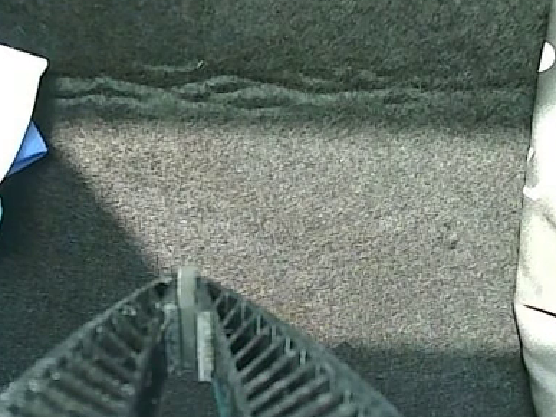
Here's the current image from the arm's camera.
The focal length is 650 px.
> Need depth of the surface at <492, 230> from the camera.
Measured from the camera, the surface at <492, 230> is 23.9 centimeters away.
> How far is the surface at <119, 404> from where the picture was taken?
The camera is separated from the surface at <119, 404> by 9.8 centimeters.
> How far away does the surface at <283, 232> sit from the point where this was shot?
Measured from the camera, the surface at <283, 232> is 23.8 centimeters away.
> Is distance camera to the surface at <150, 371> smaller than 5 centimeters?
No
> Which is farther away in this picture, the surface at <33, 319> or the surface at <96, 410>?
In this photo, of the surface at <33, 319> and the surface at <96, 410>, the more distant one is the surface at <33, 319>.
> how far away is the surface at <279, 245> from the camera in this shot
The surface at <279, 245> sits 23.9 centimeters from the camera.
